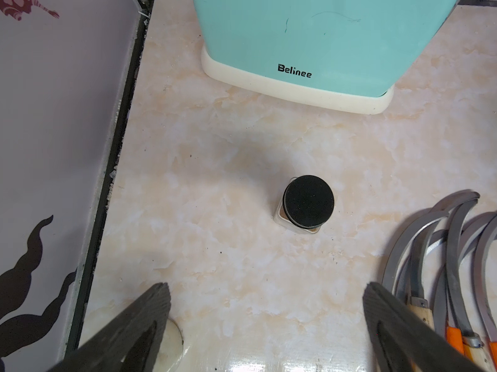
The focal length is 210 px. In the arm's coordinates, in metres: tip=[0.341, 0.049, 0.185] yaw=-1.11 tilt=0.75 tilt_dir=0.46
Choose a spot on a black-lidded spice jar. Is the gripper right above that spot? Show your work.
Black-lidded spice jar: pixel (308, 200)
Where the gripper would land: (263, 261)
Offset right in the image ~ 0.038 m
Offset up in the image ~ 0.054 m
Image right, in the arm's axes = (cos(yaw), sin(yaw)) = (cos(-1.11), sin(-1.11)) = (0.445, -0.896)
Image up, in the arm's axes = (-sin(yaw), cos(yaw)) = (0.896, 0.445)
Move = offset right * image right + offset up * image up = 0.038 * (0.445, -0.896) + 0.054 * (0.896, 0.445) = (0.065, -0.010) m
Goal = tip + move = (0.341, 0.049) + (0.065, -0.010) = (0.406, 0.039) m
Distance to move = sqrt(0.065**2 + (-0.010)**2) = 0.066 m
Lined up (within 0.02 m)? 0.066 >= 0.02, so no
